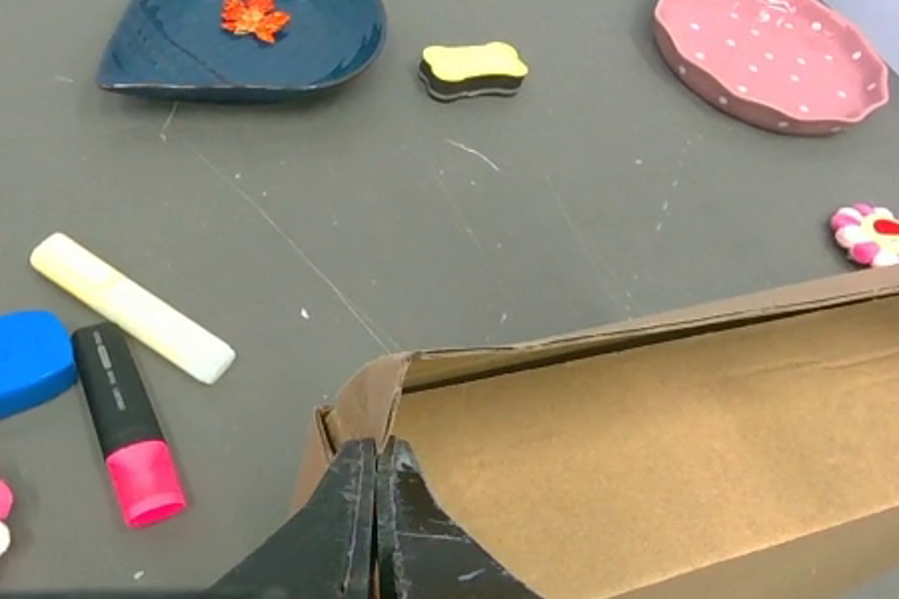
1. find the forward offset of the box seen at (736, 458) from the fingertips along the gripper's pointing direction
Answer in metres. Reply in plain English.
For the fingertips to be even with the box seen at (736, 458), the arm must advance 0.026 m.
2. Side of the box seen at (736, 458) with respect to the end effector: left or right? Reply in plain English.
The lateral correction needed for the box seen at (736, 458) is to the right.
3. In this wrist-cam shot, is the blue eraser seen at (8, 360) on the left or the right side of the fingers? Reply in plain English.
To bring the tool in line with the blue eraser seen at (8, 360), nudge it left.
4. Need to know: does aligning with the marker seen at (128, 430) require a leftward move of the jaws?
yes
5. What's the forward offset of the blue eraser seen at (8, 360) from the fingertips along the tool axis? Answer in metres. Reply in plain English.
Counting only the direction the gripper points, the blue eraser seen at (8, 360) is ahead of the jaw tips by 0.144 m.
6. remaining gripper advance to the marker seen at (128, 430)? Answer in metres. Reply in plain English.
Projected onto the approach axis, the distance from the fingertips to the marker seen at (128, 430) comes to 0.118 m.
